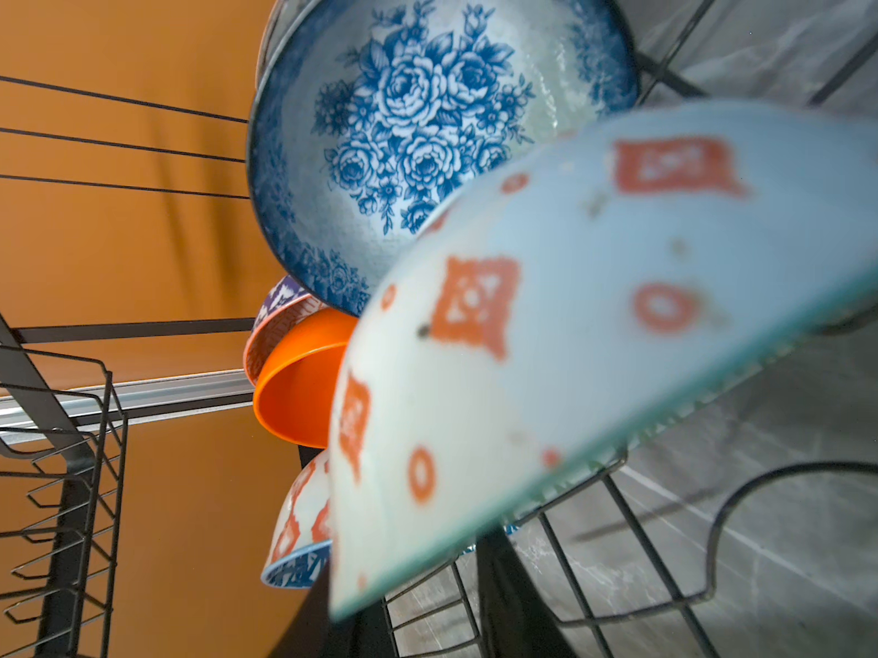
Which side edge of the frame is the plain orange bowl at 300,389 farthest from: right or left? Right
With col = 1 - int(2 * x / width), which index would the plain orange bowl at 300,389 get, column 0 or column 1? Column 1
